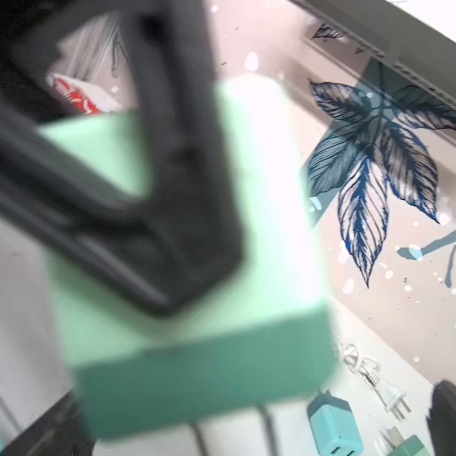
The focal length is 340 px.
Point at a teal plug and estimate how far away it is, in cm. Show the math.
Location: (337, 438)
Opposite edges: (312, 434), (355, 421)
Apparent span = sqrt((355 - 312)**2 + (434 - 421)**2) = 45 px
Physical span ~ 4.3 cm
Distance from the camera = focal length * physical span / apparent span = 340 * 4.3 / 45 = 32.5 cm
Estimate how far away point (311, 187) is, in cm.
65.2
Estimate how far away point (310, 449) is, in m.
0.305
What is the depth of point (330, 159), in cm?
63.7
